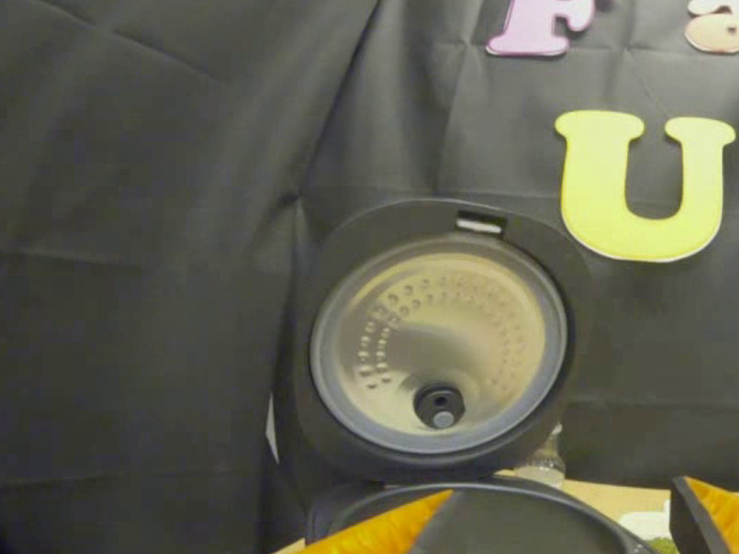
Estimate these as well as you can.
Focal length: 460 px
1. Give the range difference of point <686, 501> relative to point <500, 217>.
-8.7 inches
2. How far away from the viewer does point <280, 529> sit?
32.7 inches
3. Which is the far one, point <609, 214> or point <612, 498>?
point <609, 214>
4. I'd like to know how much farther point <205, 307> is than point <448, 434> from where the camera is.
15.5 inches
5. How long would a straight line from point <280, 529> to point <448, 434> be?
27.3 inches
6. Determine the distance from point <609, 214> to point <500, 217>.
21.1 inches
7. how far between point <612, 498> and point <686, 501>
26.9 inches
